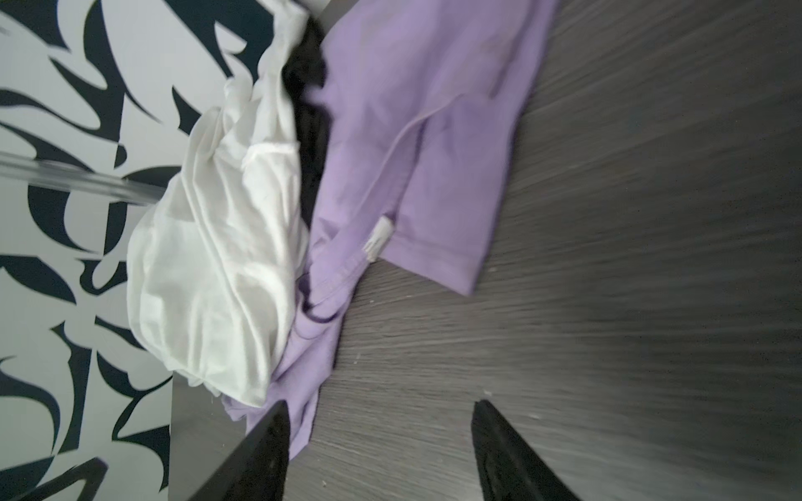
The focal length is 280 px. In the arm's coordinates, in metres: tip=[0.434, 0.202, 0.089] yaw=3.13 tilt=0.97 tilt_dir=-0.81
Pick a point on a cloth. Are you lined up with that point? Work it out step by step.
Cloth: pixel (432, 65)
Where the gripper would land if lowered straight down: (381, 413)
Gap right in the image ≈ -0.008 m, after correcting for the viewing angle (in raw pixels, the point is right of the landing spot)
Gap up in the image ≈ 0.162 m
Image right, in the arm's axes = (cos(yaw), sin(yaw)) = (cos(3.13), sin(3.13)) = (-1.000, 0.012)
Image up, in the arm's axes = (-sin(yaw), cos(yaw)) = (-0.012, -1.000)
Move = gap right × image right + gap up × image up = -0.008 × (-1.000, 0.012) + 0.162 × (-0.012, -1.000) = (0.006, -0.162) m
Target = tip + move = (0.434, 0.202) + (0.006, -0.162) = (0.440, 0.040) m
Length of the move = √(0.006² + (-0.162)²) = 0.162 m
Lined up (within 0.02 m)? 0.162 ≥ 0.02, so no
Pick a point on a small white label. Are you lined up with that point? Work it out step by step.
Small white label: pixel (382, 230)
Where the gripper would land if lowered straight down: (381, 413)
Gap right in the image ≈ -0.056 m
Gap up in the image ≈ 0.078 m
Image right, in the arm's axes = (cos(yaw), sin(yaw)) = (cos(3.13), sin(3.13)) = (-1.000, 0.012)
Image up, in the arm's axes = (-sin(yaw), cos(yaw)) = (-0.012, -1.000)
Move = gap right × image right + gap up × image up = -0.056 × (-1.000, 0.012) + 0.078 × (-0.012, -1.000) = (0.055, -0.079) m
Target = tip + move = (0.434, 0.202) + (0.055, -0.079) = (0.489, 0.123) m
Length of the move = √(0.055² + (-0.079)²) = 0.096 m
Lined up (within 0.02 m)? 0.096 ≥ 0.02, so no
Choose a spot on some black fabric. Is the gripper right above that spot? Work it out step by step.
Black fabric: pixel (305, 68)
Where the gripper would land if lowered straight down: (381, 413)
Gap right in the image ≈ -0.117 m
Gap up in the image ≈ 0.214 m
Image right, in the arm's axes = (cos(yaw), sin(yaw)) = (cos(3.13), sin(3.13)) = (-1.000, 0.012)
Image up, in the arm's axes = (-sin(yaw), cos(yaw)) = (-0.012, -1.000)
Move = gap right × image right + gap up × image up = -0.117 × (-1.000, 0.012) + 0.214 × (-0.012, -1.000) = (0.114, -0.215) m
Target = tip + move = (0.434, 0.202) + (0.114, -0.215) = (0.548, -0.013) m
Length of the move = √(0.114² + (-0.215)²) = 0.243 m
Lined up (within 0.02 m)? 0.243 ≥ 0.02, so no
